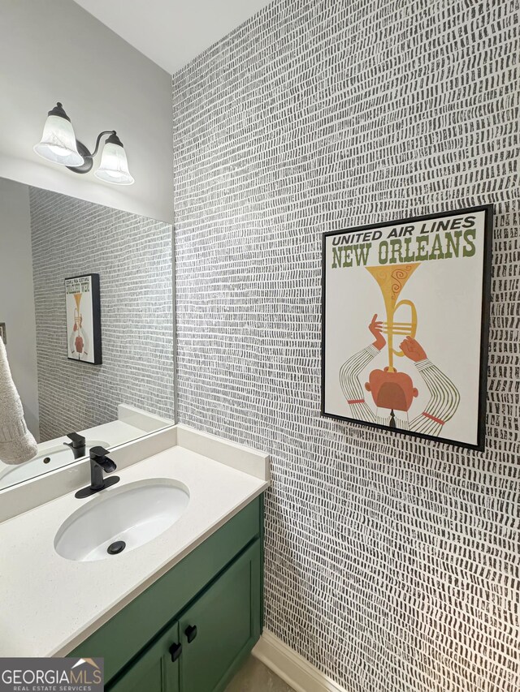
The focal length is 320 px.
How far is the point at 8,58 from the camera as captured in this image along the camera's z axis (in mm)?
1038

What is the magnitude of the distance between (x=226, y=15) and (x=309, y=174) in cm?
76

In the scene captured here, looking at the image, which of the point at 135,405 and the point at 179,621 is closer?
the point at 179,621

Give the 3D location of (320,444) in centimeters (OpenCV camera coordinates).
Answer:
(22, 36, 116)

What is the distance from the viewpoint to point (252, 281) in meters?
1.30

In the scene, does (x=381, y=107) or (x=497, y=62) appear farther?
(x=381, y=107)

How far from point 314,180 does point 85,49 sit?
1056 millimetres

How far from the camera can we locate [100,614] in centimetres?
72

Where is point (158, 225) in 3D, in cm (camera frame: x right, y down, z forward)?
(-49, -59, 154)

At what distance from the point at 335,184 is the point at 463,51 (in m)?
0.43

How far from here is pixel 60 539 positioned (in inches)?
40.4

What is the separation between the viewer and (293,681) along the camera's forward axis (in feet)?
4.16

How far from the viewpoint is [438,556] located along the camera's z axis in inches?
36.8

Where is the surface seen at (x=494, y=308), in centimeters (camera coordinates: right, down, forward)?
(61, -10, 82)

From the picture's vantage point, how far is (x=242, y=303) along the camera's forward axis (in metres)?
1.33

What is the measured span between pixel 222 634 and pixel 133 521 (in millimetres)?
516

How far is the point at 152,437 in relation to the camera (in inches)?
59.3

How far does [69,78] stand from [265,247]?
97 centimetres

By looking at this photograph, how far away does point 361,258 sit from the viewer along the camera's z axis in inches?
38.7

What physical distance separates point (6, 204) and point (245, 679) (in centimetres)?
200

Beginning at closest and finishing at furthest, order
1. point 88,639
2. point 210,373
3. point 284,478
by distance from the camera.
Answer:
point 88,639
point 284,478
point 210,373

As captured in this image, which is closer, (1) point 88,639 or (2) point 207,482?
(1) point 88,639

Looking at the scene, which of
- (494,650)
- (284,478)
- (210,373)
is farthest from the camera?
(210,373)
